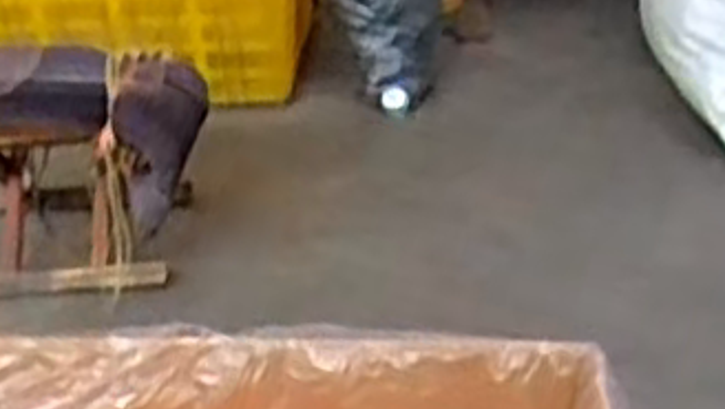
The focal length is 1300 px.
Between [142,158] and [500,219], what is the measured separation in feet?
1.568

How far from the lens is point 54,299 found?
1.562m

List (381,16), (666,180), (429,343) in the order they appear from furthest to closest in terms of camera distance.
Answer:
(381,16) → (666,180) → (429,343)

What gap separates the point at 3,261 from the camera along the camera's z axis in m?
1.631

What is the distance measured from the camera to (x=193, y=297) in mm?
1555

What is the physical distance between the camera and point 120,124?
1.484 meters

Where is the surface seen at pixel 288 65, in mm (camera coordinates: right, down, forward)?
(-113, -211, 1982)

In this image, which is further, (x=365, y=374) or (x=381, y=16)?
(x=381, y=16)

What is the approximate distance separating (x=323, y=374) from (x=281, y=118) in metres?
1.126

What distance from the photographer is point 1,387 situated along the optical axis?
884 mm

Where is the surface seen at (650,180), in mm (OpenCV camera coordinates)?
(370, -30, 1700)

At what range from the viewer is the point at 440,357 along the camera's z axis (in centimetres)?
85.7

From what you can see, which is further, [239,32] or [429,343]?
[239,32]

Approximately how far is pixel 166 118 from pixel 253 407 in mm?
686

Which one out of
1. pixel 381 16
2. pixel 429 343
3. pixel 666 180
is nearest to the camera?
pixel 429 343

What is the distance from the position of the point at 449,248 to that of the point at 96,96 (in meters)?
0.473

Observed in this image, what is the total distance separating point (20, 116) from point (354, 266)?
0.426m

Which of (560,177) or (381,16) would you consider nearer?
(560,177)

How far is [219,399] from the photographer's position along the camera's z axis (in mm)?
879

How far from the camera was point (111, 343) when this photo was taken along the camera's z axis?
2.872ft

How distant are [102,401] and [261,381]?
0.113m

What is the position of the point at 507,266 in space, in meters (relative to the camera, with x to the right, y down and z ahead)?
(0.178, 0.077, 1.617)

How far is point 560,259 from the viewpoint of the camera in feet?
5.327
